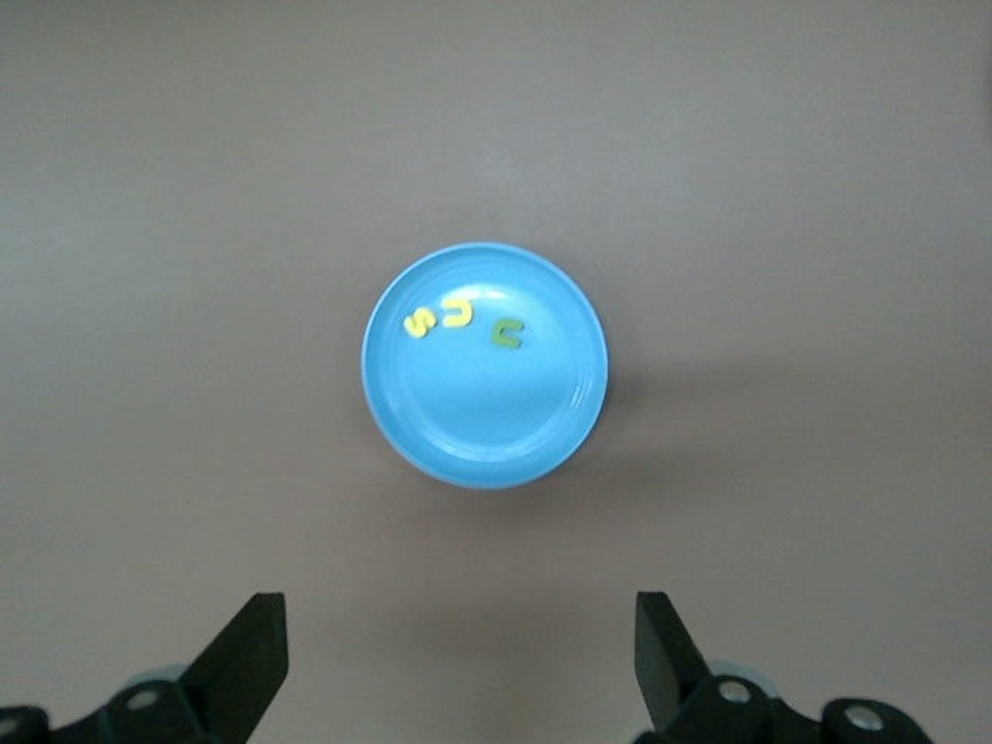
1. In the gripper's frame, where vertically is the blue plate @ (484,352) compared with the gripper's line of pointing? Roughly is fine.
Up by 0.05 m
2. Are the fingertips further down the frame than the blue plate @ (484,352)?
Yes
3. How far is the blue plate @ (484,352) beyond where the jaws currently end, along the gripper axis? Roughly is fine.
0.34 m
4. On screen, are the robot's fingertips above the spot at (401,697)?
Yes
